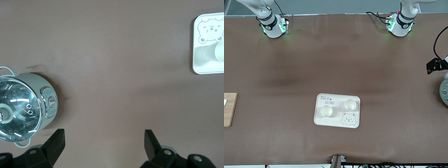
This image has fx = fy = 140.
Taking depth into account, what's the distance between the grey-green pot @ (24, 108) and the tray @ (197, 66)? Tell me briefly.
=> About 70.9 centimetres, straight-line.
For this image, determine the depth of point (192, 27). Answer in a sentence.
=> The depth is 51.4 centimetres.
Report the depth value at the grey-green pot @ (24, 108). Tell me briefly.
=> Around 53.6 centimetres.
Is point (71, 158) nearer to the point the photo was taken from than point (115, 20)? True or false?
=> False
What's the z-distance of the tray @ (197, 66) from the camera? Answer in a sentence.
=> It's roughly 53.3 centimetres from the lens.
Tell me how far into the scene point (211, 66) sits, measured from the camera. Tell me briefly.
=> About 53.0 centimetres from the camera.
